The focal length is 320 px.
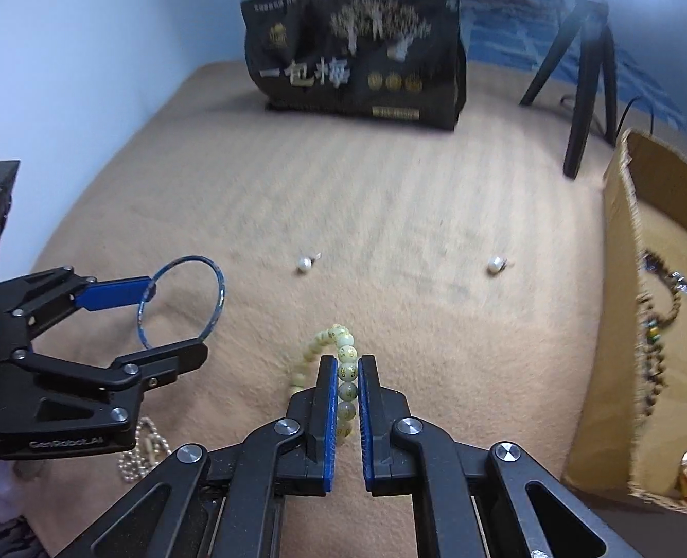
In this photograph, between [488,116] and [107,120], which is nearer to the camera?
[488,116]

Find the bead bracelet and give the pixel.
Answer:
(340, 368)

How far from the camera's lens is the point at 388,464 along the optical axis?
0.066m

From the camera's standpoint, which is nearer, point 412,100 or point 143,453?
point 143,453

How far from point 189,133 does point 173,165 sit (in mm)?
71

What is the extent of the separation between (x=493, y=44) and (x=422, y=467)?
0.687 metres

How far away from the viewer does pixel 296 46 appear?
26.1 centimetres

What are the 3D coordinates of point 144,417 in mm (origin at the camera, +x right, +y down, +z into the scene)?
(-134, 92, 168)

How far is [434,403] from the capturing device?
0.488ft

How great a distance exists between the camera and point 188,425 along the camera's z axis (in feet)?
0.530

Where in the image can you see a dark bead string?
(654, 331)

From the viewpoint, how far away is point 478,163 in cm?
23.7

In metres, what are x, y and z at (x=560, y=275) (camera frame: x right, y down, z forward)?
(0.142, -0.003, 0.172)

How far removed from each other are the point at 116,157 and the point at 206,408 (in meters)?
0.433

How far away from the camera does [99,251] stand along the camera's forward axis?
261 millimetres

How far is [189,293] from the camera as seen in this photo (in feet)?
0.696

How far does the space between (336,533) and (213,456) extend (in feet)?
0.337

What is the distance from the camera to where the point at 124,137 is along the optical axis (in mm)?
396

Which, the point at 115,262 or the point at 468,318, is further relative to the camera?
the point at 115,262

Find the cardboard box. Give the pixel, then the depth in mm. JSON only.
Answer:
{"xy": [605, 331], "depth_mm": 133}
